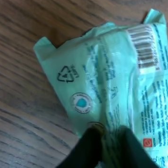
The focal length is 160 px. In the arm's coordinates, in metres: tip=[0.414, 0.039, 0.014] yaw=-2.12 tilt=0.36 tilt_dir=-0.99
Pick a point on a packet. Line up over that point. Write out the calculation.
Packet: pixel (115, 87)
Spot straight below the gripper: (104, 137)
Error right in the picture ≈ 0.003 m
Error up in the picture ≈ 0.033 m
Picture right, in the arm's axes = (cos(yaw), sin(yaw)) = (cos(-2.12), sin(-2.12)) = (-0.522, -0.853)
Picture up, in the arm's axes = (-sin(yaw), cos(yaw)) = (0.853, -0.522)
Move = error right · picture right + error up · picture up = 0.003 · (-0.522, -0.853) + 0.033 · (0.853, -0.522) = (0.027, -0.020) m
Target = tip + move = (0.414, 0.039) + (0.027, -0.020) = (0.441, 0.019) m
Length of the move = √(0.027² + (-0.020)²) = 0.034 m
Lined up before moving (within 0.02 m)? 0.034 ≥ 0.02, so no
